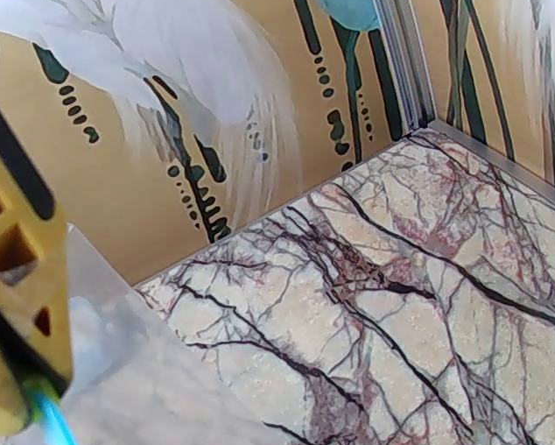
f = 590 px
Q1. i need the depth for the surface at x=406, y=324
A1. approximately 497 millimeters

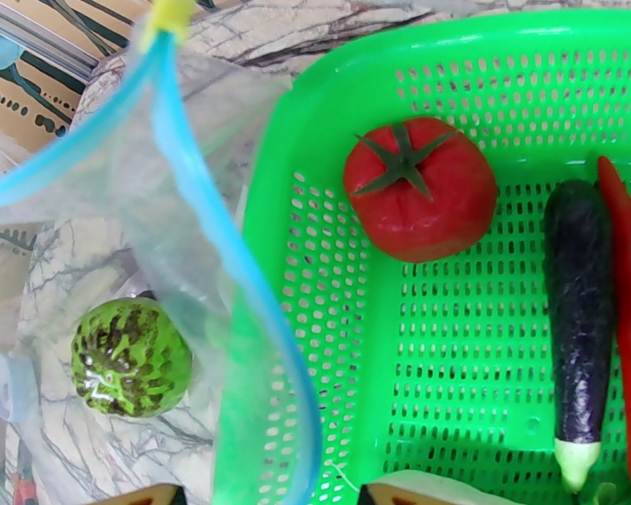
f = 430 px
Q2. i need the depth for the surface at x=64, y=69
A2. approximately 584 millimeters

